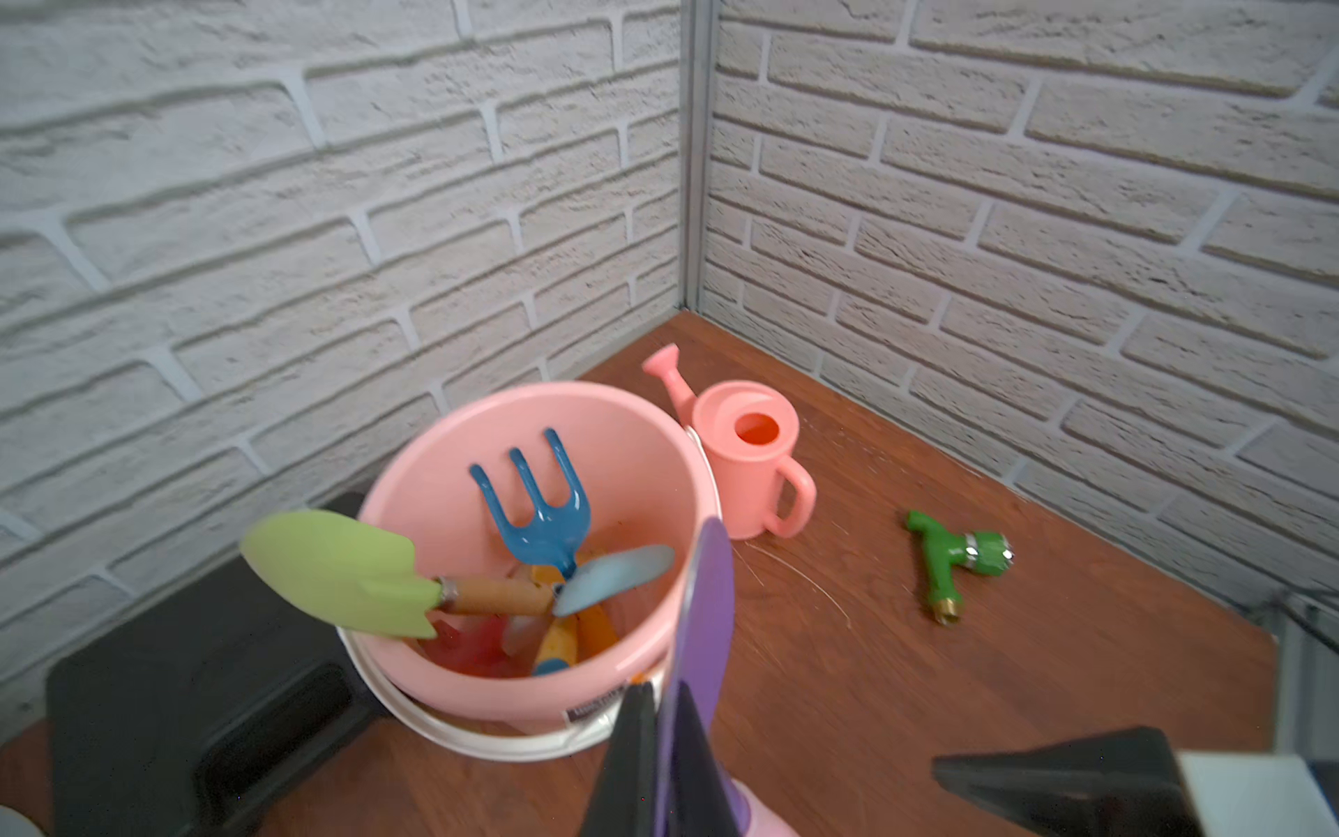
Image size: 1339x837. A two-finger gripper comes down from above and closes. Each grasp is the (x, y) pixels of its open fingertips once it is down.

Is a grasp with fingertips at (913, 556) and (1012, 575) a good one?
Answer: Yes

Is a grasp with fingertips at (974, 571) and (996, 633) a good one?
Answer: No

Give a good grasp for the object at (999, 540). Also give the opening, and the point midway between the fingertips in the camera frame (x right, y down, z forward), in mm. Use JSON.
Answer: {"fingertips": [[914, 563], [1010, 571]], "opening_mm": 90, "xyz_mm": [290, 125, 450]}

